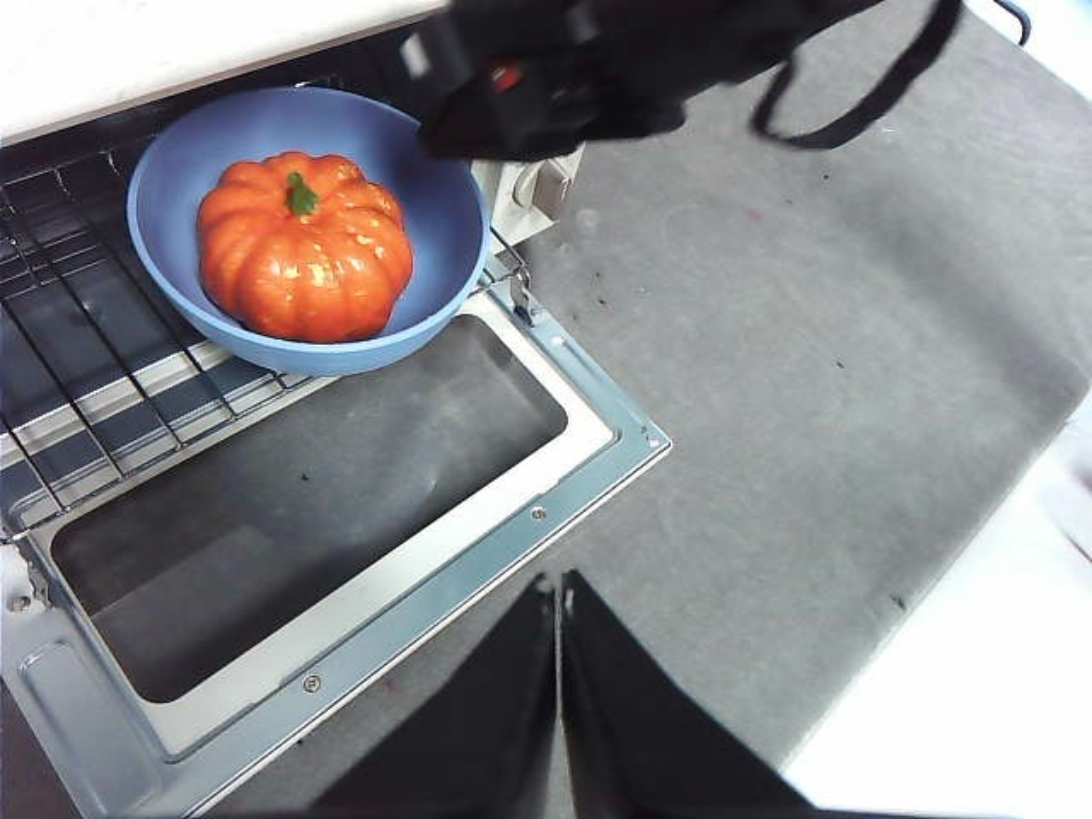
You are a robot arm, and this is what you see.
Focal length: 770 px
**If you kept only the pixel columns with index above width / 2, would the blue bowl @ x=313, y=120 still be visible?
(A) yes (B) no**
B

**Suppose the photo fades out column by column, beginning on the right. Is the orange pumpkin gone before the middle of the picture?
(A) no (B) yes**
A

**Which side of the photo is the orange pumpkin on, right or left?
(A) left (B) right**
A

